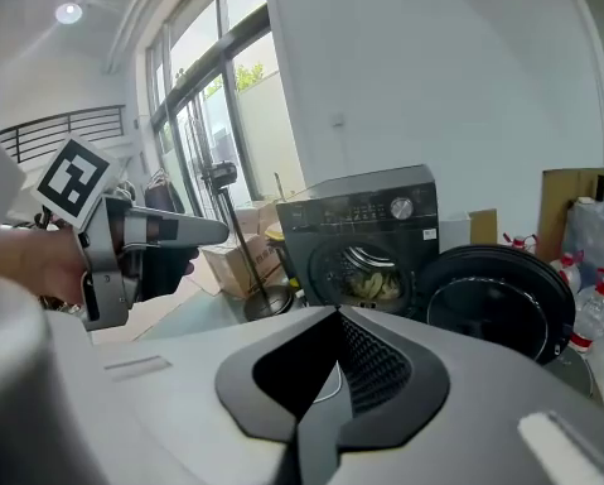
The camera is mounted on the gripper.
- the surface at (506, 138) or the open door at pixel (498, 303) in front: the open door at pixel (498, 303)
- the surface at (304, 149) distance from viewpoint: 1.34 m
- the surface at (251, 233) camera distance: 1.78 m
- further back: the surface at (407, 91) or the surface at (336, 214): the surface at (407, 91)
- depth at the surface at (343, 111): 1.06 m
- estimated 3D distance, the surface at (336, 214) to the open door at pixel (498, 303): 0.53 m
